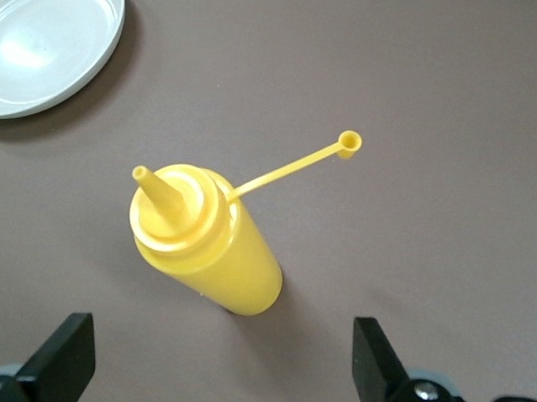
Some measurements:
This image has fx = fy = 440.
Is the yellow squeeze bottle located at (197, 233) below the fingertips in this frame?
No.

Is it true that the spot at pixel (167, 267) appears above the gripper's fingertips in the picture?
Yes.

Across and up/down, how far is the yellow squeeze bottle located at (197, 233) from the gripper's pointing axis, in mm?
Left by 12 mm, up by 33 mm.

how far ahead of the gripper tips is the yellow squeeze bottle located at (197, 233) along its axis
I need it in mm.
9 mm.

